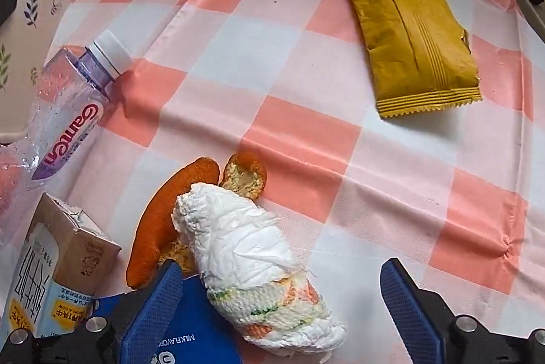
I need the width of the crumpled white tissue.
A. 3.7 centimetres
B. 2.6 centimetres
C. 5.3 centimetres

A

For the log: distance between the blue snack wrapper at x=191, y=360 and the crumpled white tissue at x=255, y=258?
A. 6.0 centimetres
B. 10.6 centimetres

A

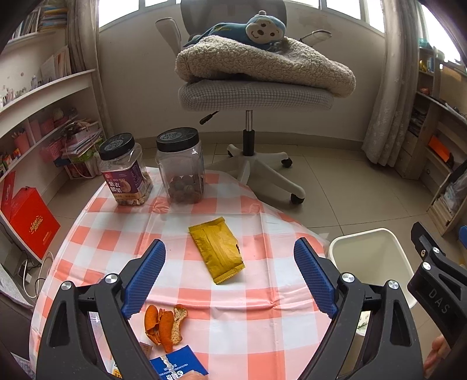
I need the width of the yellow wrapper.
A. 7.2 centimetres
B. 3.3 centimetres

A

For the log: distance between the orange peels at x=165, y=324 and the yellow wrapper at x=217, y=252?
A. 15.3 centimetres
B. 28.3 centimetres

A

